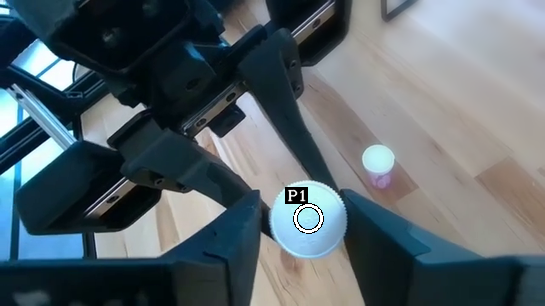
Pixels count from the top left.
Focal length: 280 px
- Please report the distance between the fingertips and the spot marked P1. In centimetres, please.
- 1.4 centimetres.
